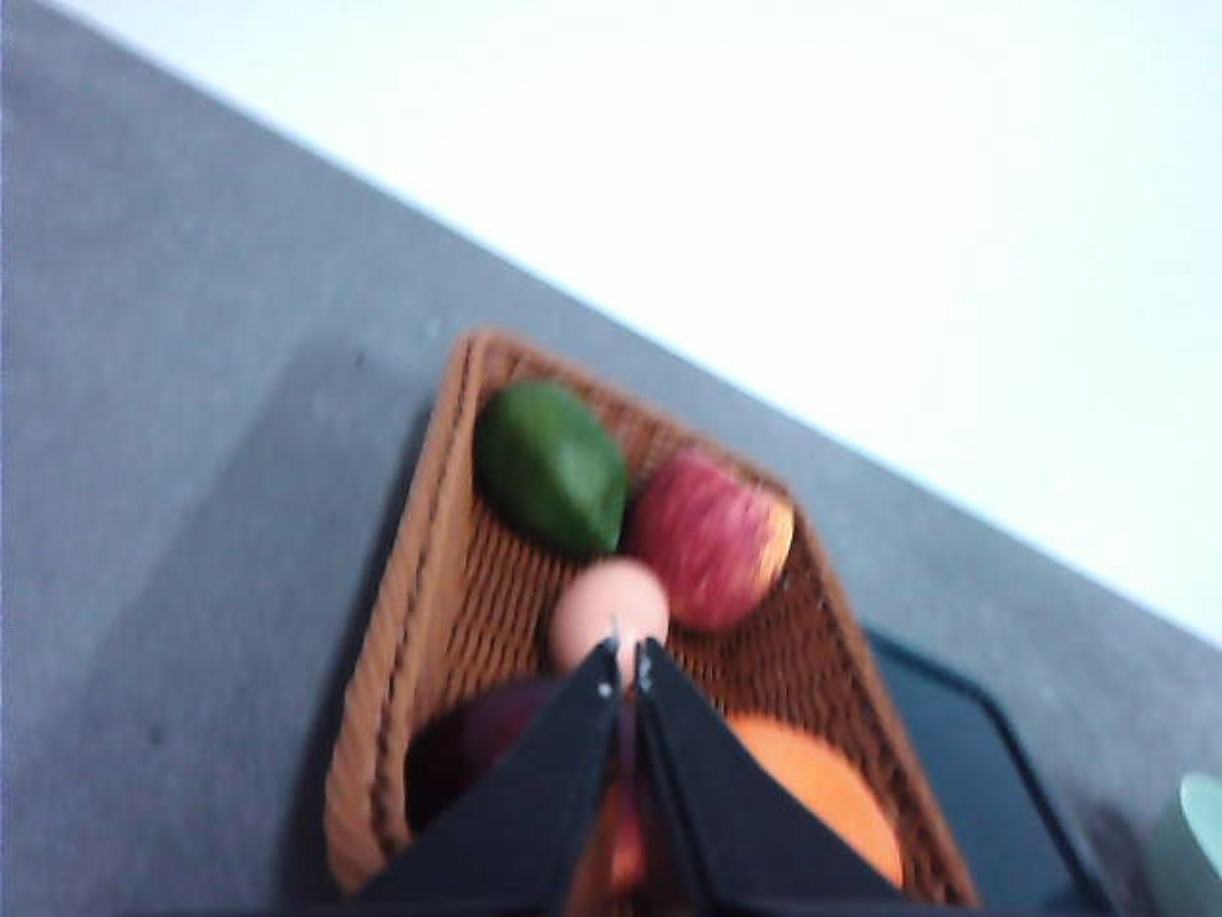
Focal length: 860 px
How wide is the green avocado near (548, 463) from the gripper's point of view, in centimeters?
about 5.7 centimeters
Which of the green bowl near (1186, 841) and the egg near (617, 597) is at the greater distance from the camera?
the green bowl
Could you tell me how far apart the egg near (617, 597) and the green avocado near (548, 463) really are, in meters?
about 0.073 meters
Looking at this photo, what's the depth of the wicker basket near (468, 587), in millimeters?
about 336 millimeters
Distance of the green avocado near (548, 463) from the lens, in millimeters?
about 360 millimeters
